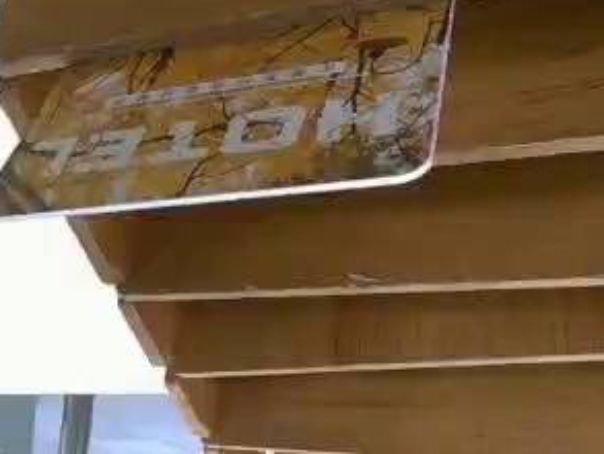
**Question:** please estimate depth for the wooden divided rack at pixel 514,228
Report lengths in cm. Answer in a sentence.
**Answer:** From where the picture was taken, the wooden divided rack at pixel 514,228 is about 14 centimetres away.

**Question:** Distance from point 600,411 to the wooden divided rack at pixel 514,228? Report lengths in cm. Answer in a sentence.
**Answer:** The estimated distance from point 600,411 to the wooden divided rack at pixel 514,228 is 5 centimetres.

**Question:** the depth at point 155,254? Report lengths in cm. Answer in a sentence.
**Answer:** Along the camera's viewing axis, point 155,254 is 16 centimetres out.

